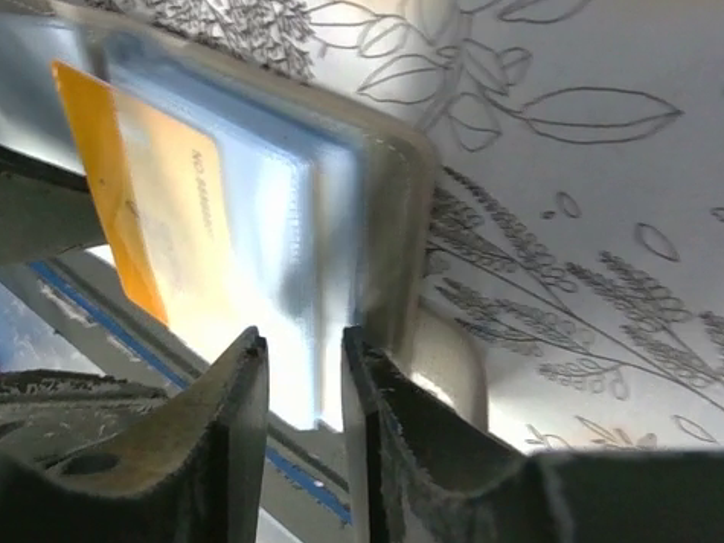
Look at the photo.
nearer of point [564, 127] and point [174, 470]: Point [174, 470].
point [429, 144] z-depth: 11.1cm.
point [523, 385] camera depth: 13.4cm.
